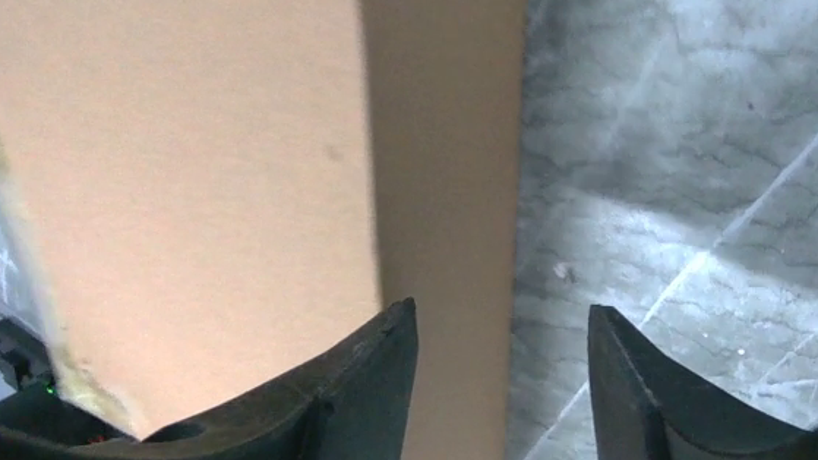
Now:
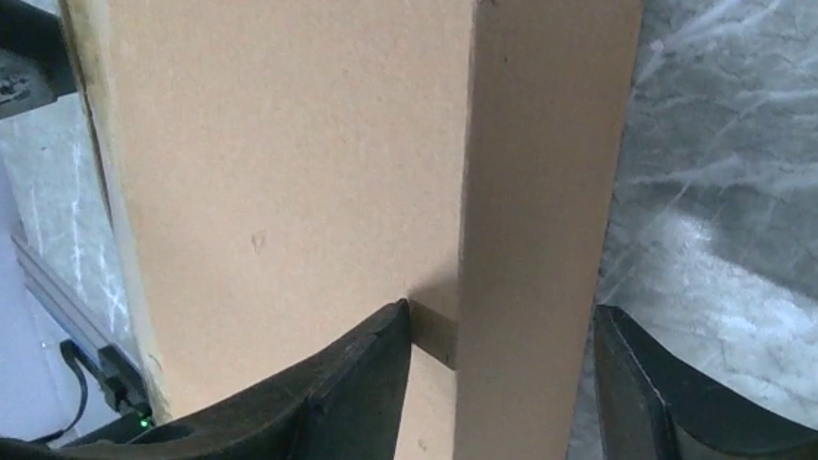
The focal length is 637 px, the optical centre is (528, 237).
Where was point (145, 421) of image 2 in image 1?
[52, 388]
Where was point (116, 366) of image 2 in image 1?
[14, 340]
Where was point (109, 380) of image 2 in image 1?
[6, 354]
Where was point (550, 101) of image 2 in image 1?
out of view
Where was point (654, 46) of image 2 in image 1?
out of view
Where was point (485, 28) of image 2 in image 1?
out of view
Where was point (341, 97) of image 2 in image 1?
out of view
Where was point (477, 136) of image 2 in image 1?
out of view
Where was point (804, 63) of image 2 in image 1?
out of view
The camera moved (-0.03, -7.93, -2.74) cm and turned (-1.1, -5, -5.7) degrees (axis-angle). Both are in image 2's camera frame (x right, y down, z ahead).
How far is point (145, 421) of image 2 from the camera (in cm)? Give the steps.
Same point in image 1: (52, 388)
Lens distortion: small
Without the rotation = (52, 388) rotated by (1.1, 5, 5.7) degrees = (124, 324)
Disparity in y = 324 − 421 = -97 px
Pixels from centre = 324 − 237 = 87 px
Depth = (focal length × move down − pixels from centre × move ahead) / disparity = (637 × (-7.93) − 87 × (-2.74)) / (-97) = (-5051.41 − (-238.38)) / (-97) = -4813.03 / (-97) = 49.6 cm
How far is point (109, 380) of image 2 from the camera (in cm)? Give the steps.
Same point in image 1: (6, 354)
Lens distortion: small
Without the rotation = (6, 354) rotated by (1.1, 5, 5.7) degrees = (86, 288)
Disparity in y = 288 − 380 = -92 px
Pixels from centre = 288 − 237 = 51 px
Depth = (focal length × move down − pixels from centre × move ahead) / disparity = (637 × (-7.93) − 51 × (-2.74)) / (-92) = (-5051.41 − (-139.74)) / (-92) = -4911.67 / (-92) = 53.4 cm
